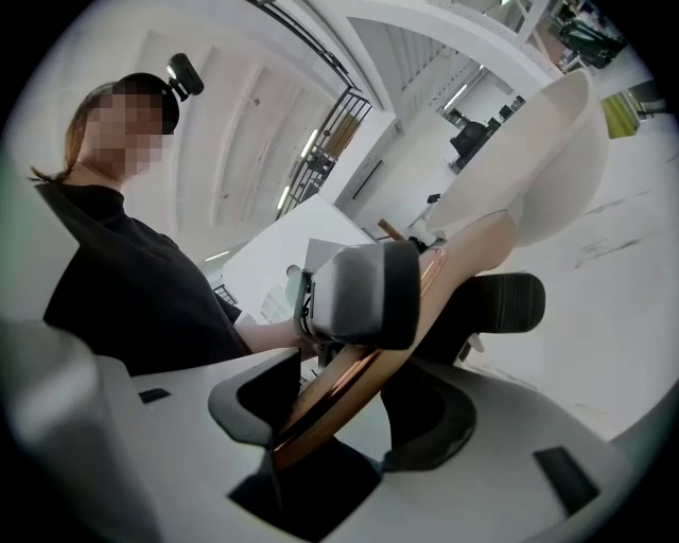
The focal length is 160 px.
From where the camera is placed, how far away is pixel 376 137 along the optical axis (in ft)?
8.214

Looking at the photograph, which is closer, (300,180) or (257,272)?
(257,272)

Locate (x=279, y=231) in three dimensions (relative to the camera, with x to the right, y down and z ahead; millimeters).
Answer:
(-992, -668, 2487)

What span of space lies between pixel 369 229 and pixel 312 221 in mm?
2713

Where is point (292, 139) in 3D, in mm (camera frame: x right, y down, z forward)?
(-1821, -5060, 4930)

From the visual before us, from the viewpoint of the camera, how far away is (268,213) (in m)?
7.514

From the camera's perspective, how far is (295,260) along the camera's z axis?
2.533 metres

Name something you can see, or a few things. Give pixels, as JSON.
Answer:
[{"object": "handle", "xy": [365, 356]}, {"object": "pan", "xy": [546, 147]}]

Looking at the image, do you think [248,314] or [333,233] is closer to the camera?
[333,233]

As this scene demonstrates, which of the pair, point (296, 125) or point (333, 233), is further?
point (296, 125)

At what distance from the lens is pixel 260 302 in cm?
343.0

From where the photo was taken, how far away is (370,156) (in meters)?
2.980

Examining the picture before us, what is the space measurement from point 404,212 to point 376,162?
1470 millimetres

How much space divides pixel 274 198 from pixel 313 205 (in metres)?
6.196

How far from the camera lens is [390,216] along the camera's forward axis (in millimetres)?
4129

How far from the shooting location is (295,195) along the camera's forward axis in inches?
161.04

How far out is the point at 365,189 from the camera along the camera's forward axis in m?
4.094

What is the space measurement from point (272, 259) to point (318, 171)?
8.526 feet
